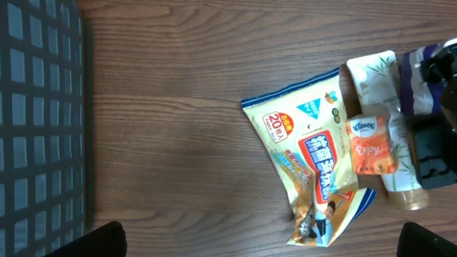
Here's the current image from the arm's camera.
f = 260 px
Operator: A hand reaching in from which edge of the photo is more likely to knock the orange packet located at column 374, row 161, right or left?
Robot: right
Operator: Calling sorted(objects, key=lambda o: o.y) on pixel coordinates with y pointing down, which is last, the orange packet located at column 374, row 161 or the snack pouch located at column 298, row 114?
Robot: the orange packet
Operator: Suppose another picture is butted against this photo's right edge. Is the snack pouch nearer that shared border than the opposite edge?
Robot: yes
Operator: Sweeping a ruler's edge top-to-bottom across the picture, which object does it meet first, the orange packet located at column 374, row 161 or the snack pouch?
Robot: the snack pouch
